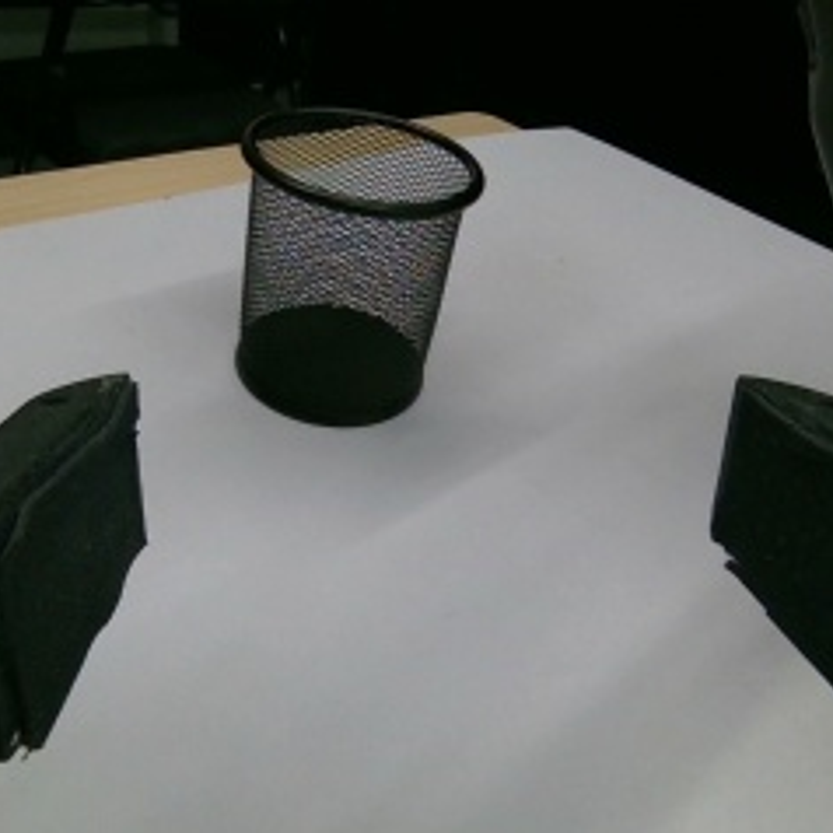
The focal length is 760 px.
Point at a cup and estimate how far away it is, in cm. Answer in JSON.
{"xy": [316, 362], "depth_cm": 29.3}
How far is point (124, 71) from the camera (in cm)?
120.5
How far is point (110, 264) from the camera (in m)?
0.376
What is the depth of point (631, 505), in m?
0.305
